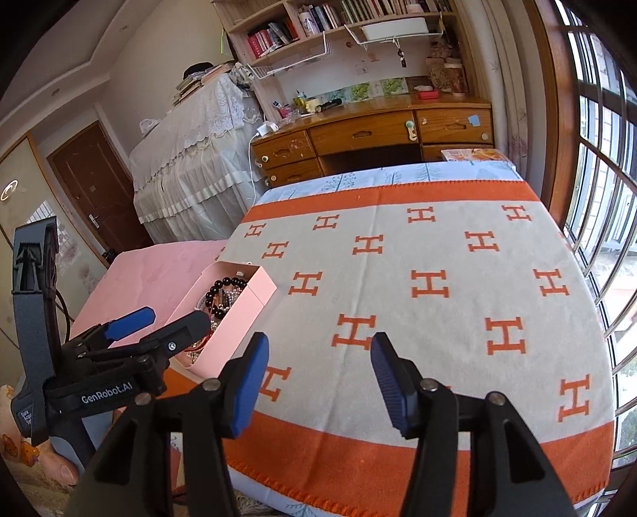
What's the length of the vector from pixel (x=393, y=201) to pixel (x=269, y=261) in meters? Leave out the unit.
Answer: 0.253
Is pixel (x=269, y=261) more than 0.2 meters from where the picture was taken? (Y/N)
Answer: Y
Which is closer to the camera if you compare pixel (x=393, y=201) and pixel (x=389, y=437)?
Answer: pixel (x=389, y=437)
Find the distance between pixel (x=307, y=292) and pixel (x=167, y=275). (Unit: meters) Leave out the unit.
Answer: 0.771
